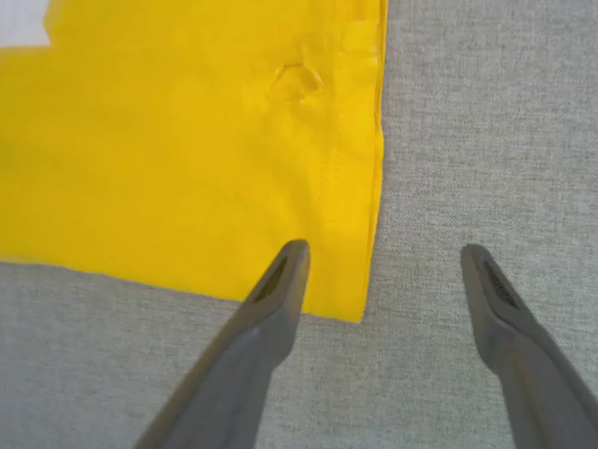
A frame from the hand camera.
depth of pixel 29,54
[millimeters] 184 millimeters
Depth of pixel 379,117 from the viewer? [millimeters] 134 millimeters
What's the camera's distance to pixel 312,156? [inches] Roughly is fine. 5 inches
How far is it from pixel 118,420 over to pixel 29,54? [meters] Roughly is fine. 0.16 meters
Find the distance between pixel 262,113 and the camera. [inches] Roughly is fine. 6 inches
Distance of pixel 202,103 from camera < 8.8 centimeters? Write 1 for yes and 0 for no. 0
